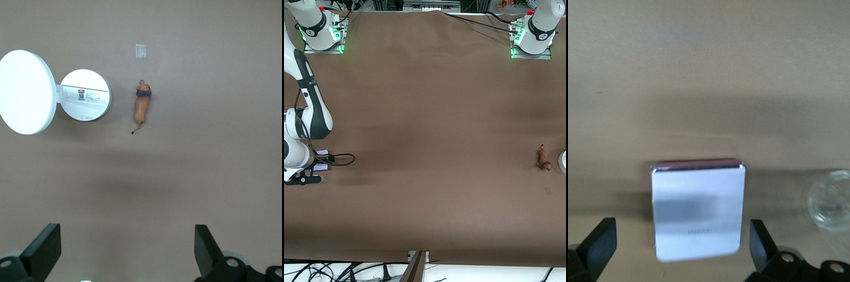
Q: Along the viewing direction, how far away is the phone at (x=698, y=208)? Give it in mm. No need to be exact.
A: 192
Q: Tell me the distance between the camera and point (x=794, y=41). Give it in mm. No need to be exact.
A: 176
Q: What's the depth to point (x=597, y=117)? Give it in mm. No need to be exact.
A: 174
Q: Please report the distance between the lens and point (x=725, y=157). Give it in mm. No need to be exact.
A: 197
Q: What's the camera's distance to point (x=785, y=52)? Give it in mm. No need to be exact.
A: 178
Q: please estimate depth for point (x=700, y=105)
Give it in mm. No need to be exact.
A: 181
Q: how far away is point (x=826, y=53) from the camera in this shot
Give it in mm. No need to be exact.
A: 182
